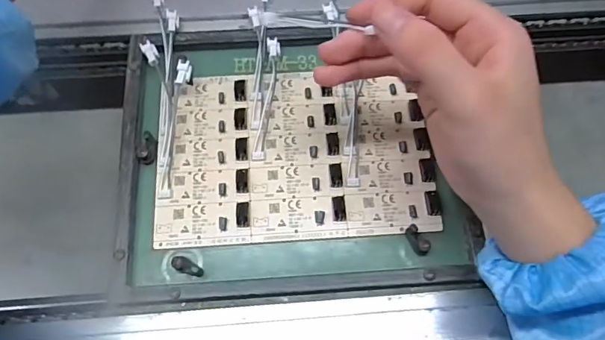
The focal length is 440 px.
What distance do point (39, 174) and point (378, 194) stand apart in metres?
0.386

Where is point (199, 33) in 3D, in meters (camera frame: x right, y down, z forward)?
(-0.081, -0.107, 0.349)

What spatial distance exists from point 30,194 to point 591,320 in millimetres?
514

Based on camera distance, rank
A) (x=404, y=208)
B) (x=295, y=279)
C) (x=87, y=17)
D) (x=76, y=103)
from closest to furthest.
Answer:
(x=295, y=279) → (x=404, y=208) → (x=87, y=17) → (x=76, y=103)

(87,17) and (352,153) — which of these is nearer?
(352,153)

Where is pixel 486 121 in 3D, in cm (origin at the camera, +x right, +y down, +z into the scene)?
(8.1, -2.1, 19.6)

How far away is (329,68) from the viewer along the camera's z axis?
239 millimetres

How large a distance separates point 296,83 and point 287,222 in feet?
0.357

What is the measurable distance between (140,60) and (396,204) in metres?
0.218

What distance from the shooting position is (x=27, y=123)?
476 millimetres

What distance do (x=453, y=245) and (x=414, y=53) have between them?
15.4cm

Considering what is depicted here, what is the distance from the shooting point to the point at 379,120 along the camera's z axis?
0.330 meters

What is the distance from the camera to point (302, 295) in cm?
28.9

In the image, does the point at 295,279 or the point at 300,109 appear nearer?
the point at 295,279

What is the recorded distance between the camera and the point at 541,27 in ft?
1.213

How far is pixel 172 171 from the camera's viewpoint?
1.028ft

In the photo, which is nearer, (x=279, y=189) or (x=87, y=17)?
(x=279, y=189)

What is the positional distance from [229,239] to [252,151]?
2.56 inches

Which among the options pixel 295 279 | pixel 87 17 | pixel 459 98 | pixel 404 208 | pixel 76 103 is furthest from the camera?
pixel 76 103

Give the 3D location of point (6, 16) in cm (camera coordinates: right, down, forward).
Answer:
(-14.3, -7.5, 21.4)

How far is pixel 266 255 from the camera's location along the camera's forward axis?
0.295 m

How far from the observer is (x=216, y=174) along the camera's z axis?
1.031 ft

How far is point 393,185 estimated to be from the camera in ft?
1.029
